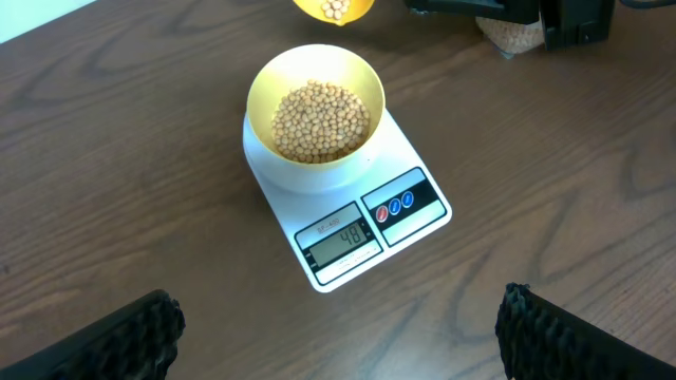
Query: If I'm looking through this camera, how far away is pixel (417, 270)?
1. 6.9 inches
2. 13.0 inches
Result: 2
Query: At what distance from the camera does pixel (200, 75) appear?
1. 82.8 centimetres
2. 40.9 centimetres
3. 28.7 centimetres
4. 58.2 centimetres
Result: 2
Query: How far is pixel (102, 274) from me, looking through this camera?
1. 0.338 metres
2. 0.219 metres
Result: 1
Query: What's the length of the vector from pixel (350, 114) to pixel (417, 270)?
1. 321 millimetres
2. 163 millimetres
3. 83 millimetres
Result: 2
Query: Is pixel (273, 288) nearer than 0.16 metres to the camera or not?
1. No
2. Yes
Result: 1
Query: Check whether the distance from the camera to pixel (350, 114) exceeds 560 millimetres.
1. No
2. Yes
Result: 1
